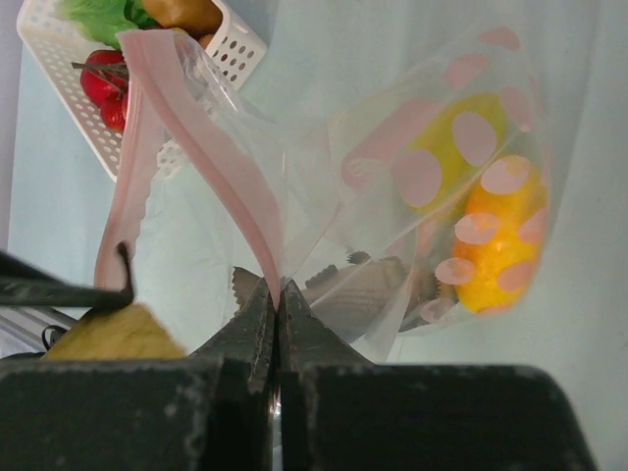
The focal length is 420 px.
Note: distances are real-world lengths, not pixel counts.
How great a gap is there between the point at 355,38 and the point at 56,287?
14.20 inches

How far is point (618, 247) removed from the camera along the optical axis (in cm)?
31.7

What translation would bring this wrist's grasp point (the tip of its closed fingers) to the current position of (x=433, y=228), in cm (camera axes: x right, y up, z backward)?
(11.0, 2.4, -20.6)

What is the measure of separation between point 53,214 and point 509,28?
63.4 centimetres

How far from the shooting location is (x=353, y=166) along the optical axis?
15.65 inches

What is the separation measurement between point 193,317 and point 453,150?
335 mm

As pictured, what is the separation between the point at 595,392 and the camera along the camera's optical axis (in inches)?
12.84

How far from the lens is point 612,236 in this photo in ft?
1.045

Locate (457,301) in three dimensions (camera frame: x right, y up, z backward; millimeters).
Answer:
(117, -54, -357)

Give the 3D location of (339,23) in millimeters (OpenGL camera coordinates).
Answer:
(23, 203, -406)

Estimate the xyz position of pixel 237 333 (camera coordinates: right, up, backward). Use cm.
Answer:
(-1.7, -2.1, -9.2)

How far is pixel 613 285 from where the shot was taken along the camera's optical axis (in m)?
0.319

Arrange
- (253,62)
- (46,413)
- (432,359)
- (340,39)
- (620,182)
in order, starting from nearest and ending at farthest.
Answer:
(46,413) < (620,182) < (432,359) < (340,39) < (253,62)

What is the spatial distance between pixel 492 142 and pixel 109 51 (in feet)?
1.353

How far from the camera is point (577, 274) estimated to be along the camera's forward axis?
1.078 ft

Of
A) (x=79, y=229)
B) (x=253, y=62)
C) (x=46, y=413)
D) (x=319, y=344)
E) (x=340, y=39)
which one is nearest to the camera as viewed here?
(x=46, y=413)

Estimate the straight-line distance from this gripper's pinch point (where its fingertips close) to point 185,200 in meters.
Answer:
0.373

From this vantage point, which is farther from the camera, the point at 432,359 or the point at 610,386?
the point at 432,359

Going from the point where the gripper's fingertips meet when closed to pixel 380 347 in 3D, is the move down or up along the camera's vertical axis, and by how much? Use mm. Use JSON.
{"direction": "down", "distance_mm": 84}

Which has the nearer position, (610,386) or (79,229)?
(610,386)

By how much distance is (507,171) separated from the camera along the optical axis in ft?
1.096

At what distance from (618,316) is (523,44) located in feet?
0.704

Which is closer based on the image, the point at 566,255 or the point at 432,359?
the point at 566,255

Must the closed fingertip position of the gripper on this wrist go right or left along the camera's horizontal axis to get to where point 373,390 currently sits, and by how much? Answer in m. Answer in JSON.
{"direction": "right", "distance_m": 0.018}

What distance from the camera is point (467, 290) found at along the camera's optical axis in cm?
34.7

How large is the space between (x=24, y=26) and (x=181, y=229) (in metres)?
0.333

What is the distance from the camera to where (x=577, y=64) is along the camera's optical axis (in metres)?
0.325
